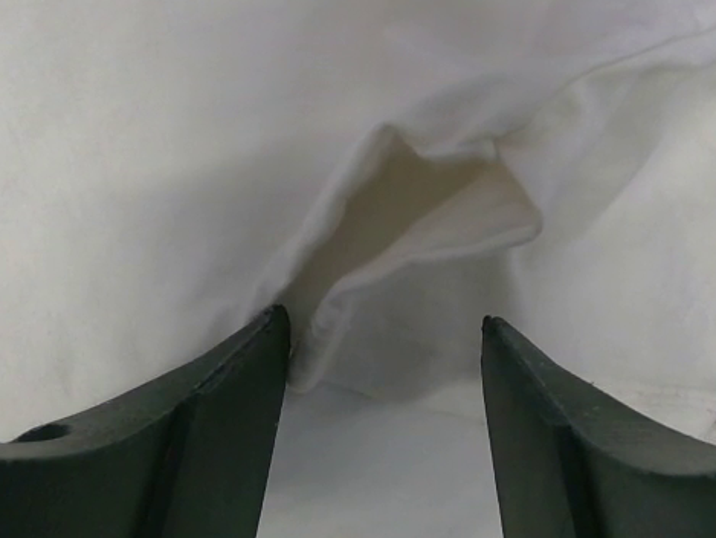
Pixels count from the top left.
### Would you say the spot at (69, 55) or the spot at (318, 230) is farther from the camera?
spot at (318, 230)

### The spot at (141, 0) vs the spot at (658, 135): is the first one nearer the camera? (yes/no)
Yes

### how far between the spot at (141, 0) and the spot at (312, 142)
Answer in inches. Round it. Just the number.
2

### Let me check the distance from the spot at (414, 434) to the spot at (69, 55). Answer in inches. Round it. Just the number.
5

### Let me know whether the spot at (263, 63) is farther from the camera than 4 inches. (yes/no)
Yes

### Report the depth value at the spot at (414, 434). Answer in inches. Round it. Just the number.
7

